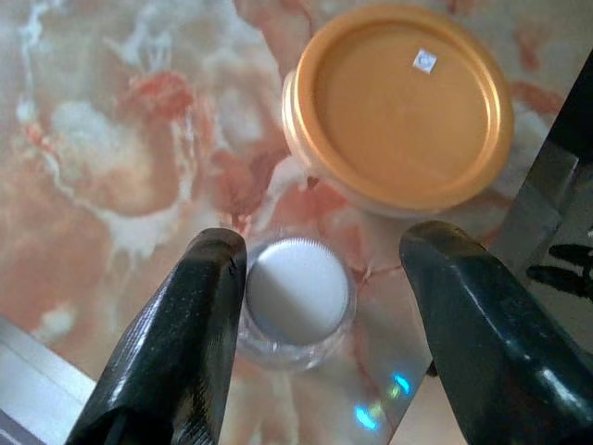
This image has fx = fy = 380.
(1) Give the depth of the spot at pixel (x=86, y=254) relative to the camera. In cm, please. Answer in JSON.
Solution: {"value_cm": 21.9}
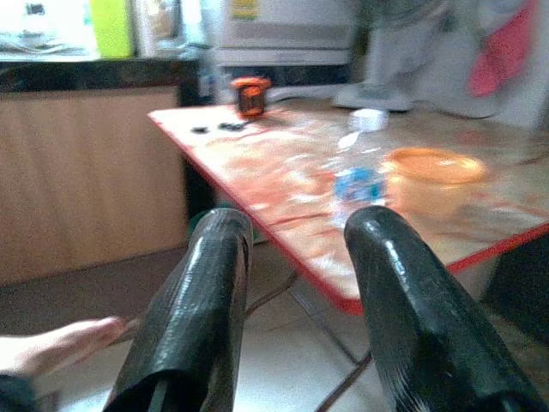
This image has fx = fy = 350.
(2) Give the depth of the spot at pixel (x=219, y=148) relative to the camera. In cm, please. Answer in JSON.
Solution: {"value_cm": 67.0}
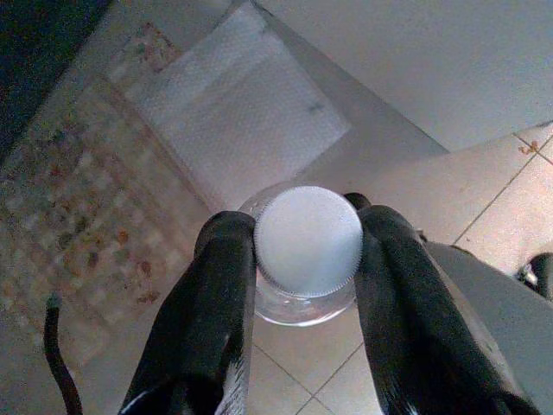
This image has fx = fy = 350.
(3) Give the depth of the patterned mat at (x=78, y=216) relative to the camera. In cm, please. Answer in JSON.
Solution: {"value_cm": 68.8}
